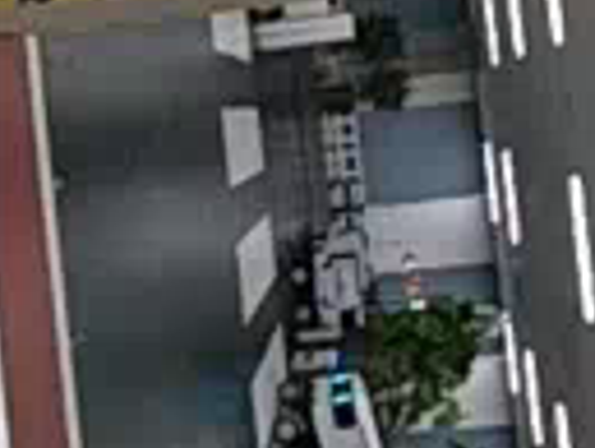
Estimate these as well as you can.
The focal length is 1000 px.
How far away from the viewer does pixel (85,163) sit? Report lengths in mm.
3606 millimetres
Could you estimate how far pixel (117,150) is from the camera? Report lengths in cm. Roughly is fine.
404 centimetres
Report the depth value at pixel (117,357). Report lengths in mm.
3819 millimetres
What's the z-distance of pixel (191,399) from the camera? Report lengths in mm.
4974 millimetres
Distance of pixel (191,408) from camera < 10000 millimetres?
yep
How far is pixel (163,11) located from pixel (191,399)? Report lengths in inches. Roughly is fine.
106 inches
